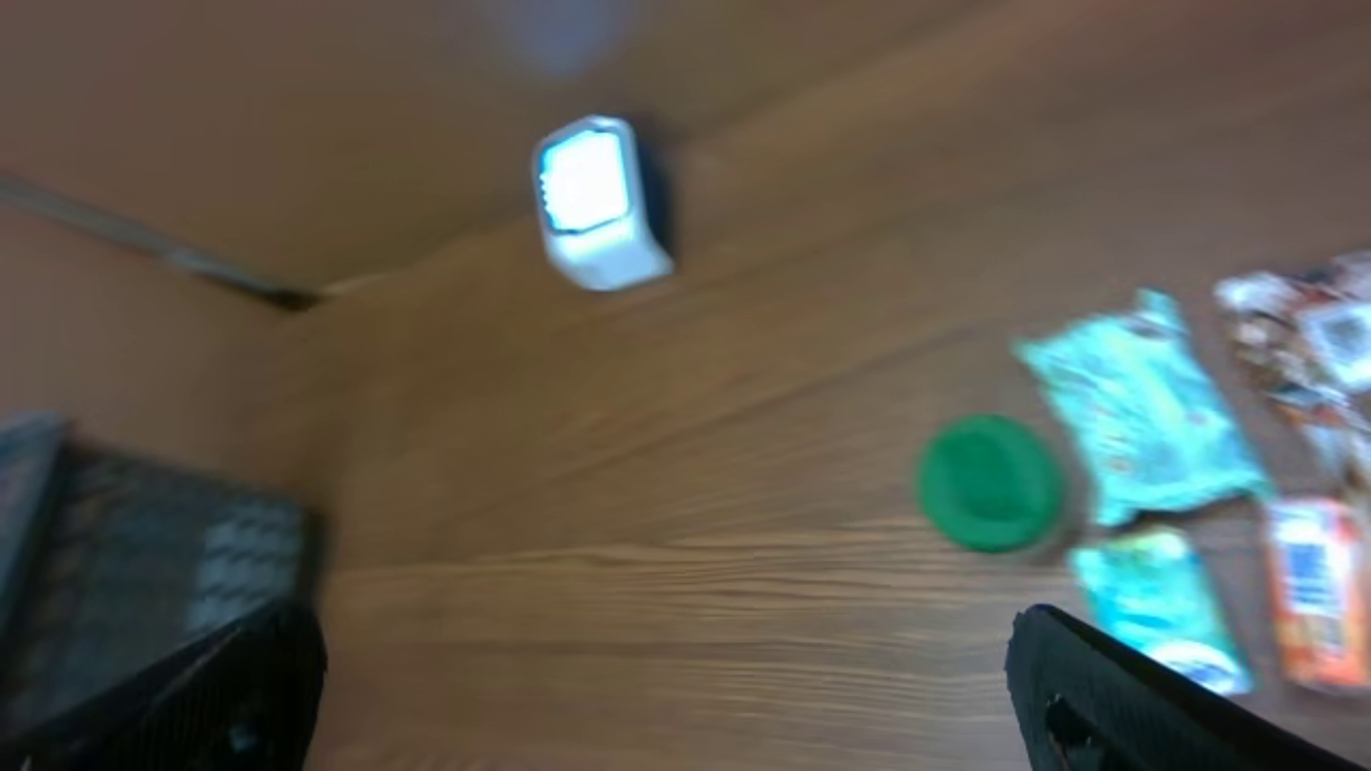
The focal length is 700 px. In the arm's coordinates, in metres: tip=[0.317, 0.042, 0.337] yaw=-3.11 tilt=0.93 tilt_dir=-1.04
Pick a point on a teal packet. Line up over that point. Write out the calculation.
Teal packet: pixel (1144, 414)
Spot straight below the gripper: (1029, 639)
Error right in the picture ≈ 0.074 m
Error up in the picture ≈ 0.110 m
Picture right, in the arm's axes = (cos(yaw), sin(yaw)) = (cos(-3.11), sin(-3.11)) = (-1.000, -0.032)
Picture up, in the arm's axes = (-sin(yaw), cos(yaw)) = (0.032, -1.000)
Move = error right × picture right + error up × picture up = 0.074 × (-1.000, -0.032) + 0.110 × (0.032, -1.000) = (-0.070, -0.112) m
New position = tip + move = (0.317, 0.042) + (-0.070, -0.112) = (0.247, -0.070) m
Distance to move = √((-0.070)² + (-0.112)²) = 0.132 m
Lined up already (within 0.02 m)? 0.132 ≥ 0.02, so no
